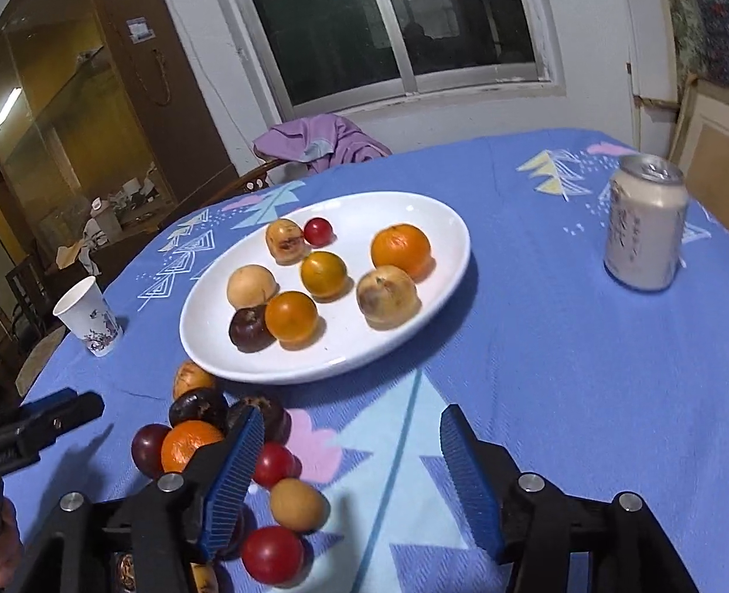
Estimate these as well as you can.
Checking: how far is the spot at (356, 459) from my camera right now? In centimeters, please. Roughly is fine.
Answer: 19 centimeters.
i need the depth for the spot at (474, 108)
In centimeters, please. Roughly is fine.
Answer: 115 centimeters.
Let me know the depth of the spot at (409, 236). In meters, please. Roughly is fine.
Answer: 0.27 meters.
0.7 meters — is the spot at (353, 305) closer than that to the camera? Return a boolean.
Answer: True
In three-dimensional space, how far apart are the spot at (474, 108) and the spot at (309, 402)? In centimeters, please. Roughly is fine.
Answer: 127 centimeters.
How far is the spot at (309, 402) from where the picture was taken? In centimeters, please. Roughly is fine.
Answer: 23 centimeters.
